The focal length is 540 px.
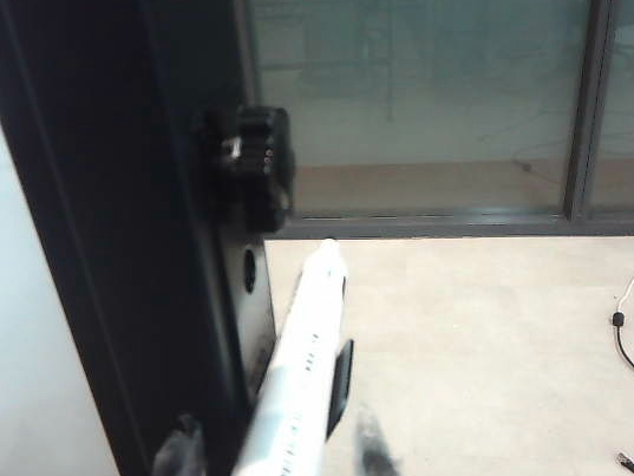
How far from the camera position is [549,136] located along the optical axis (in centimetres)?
167.6

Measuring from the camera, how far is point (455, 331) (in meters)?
1.430

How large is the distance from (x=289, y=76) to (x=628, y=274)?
1.197m

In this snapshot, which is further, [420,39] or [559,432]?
[420,39]

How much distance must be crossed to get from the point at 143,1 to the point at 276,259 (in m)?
1.647

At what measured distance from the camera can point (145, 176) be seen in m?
0.081

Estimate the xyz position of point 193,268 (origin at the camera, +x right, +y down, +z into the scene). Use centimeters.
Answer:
(-2.0, 0.5, 8.7)

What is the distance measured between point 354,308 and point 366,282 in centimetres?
13.9

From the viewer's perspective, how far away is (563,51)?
1548 mm

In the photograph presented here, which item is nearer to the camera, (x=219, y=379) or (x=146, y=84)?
(x=146, y=84)

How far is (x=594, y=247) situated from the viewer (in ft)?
5.833

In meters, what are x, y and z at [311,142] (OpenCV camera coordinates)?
(-0.019, -0.309, 1.727)

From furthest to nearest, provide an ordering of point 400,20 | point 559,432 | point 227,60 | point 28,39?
point 400,20
point 559,432
point 227,60
point 28,39

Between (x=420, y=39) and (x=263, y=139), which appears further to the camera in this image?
(x=420, y=39)

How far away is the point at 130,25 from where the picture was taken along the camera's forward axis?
2.76 inches

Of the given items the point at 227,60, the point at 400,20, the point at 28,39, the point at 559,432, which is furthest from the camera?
the point at 400,20

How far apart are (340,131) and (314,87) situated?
15.9 cm

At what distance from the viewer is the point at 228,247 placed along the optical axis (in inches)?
3.73

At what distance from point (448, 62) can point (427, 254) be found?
612mm

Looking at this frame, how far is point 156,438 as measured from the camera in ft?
0.357

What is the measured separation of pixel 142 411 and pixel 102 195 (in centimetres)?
4.6

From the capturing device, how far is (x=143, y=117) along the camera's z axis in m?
0.076

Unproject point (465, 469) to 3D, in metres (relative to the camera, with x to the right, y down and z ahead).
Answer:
(0.292, 0.454, 1.062)
